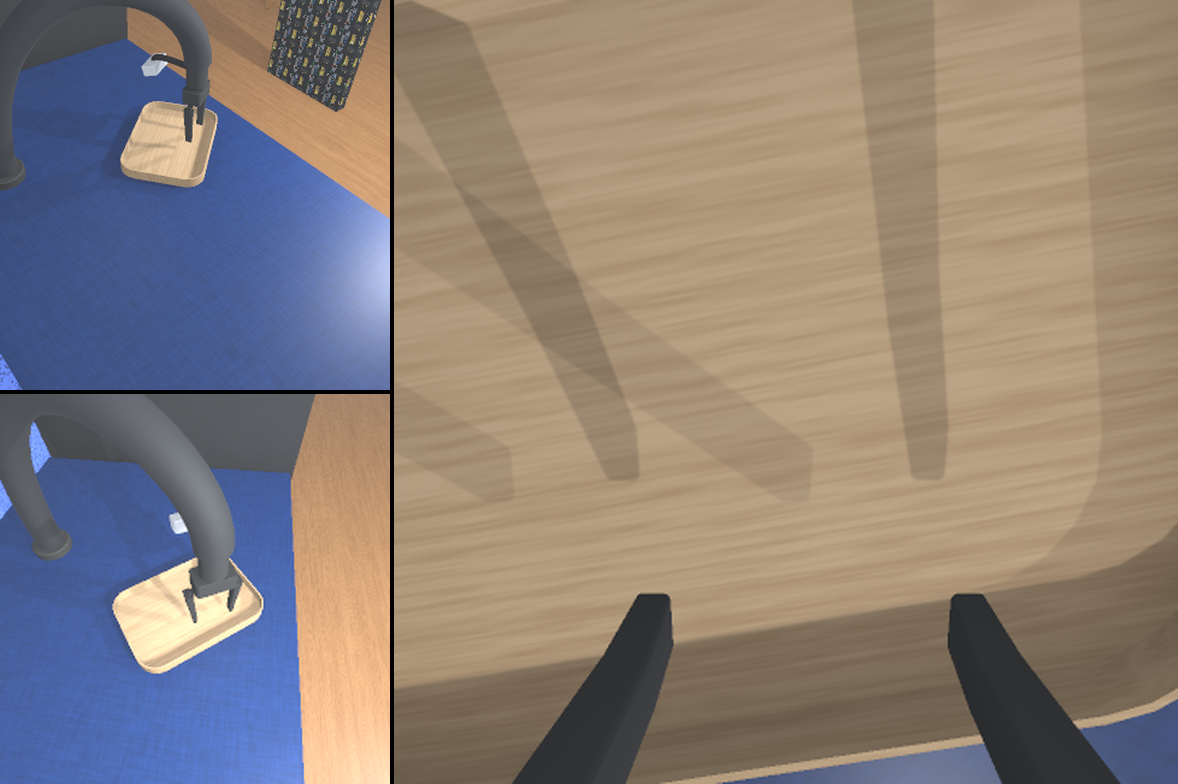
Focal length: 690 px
[request] How far away from the viewer does the tray at column 782, row 341 sit? Answer in mm.
[reply] 166 millimetres.
[request] What's the depth of the spot at pixel column 648, row 510 in this frame? Answer in mm.
[reply] 179 millimetres.
[request] camera to the spot at pixel column 802, row 333 distance pls
Answer in mm.
[reply] 166 millimetres.
[request] So how far is the spot at pixel column 920, row 54 from the tray at column 782, row 341? Answer in mm.
[reply] 68 millimetres.
